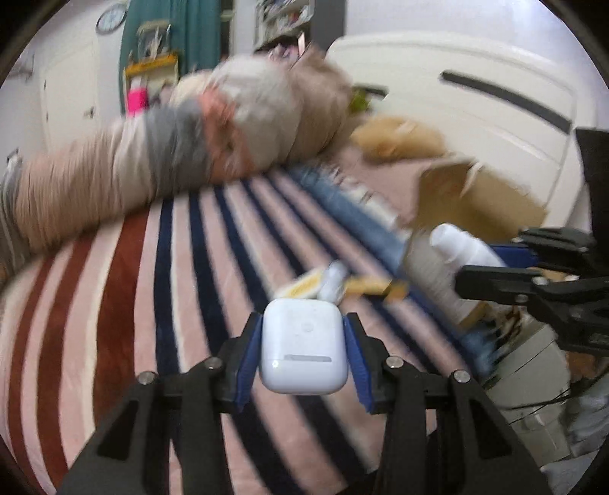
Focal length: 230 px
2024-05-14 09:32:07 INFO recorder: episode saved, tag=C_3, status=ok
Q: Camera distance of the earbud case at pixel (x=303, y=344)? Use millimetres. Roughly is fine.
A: 100
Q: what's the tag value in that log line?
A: C_3
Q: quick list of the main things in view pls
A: gripper, white earbud case, striped bedspread, rolled-up bedding, cardboard box, headboard, wall clock
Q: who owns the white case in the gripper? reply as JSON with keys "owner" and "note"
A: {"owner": null, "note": "can't tell who owns it from a photo"}
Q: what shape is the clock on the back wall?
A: round
